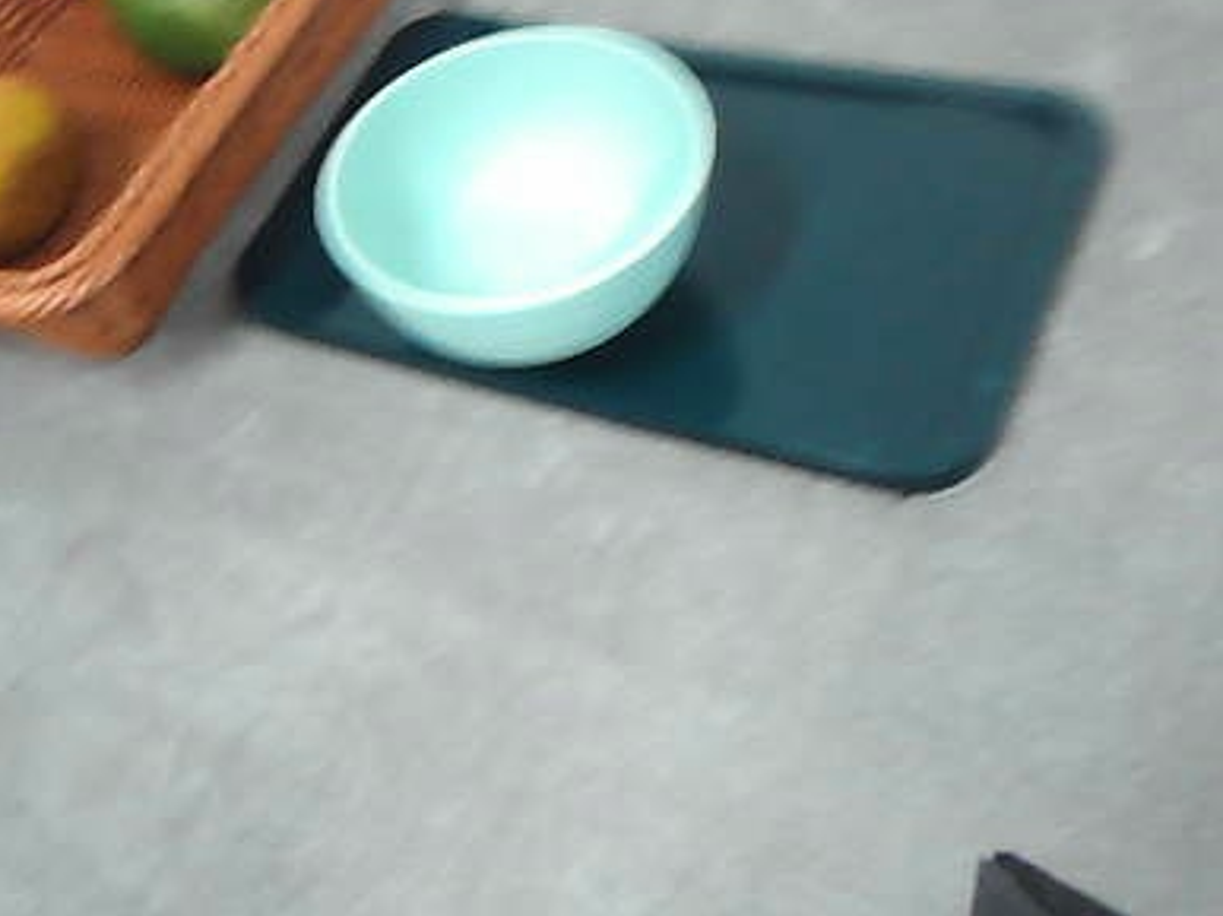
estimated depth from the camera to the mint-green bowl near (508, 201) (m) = 0.486
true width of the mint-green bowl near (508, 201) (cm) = 12.0
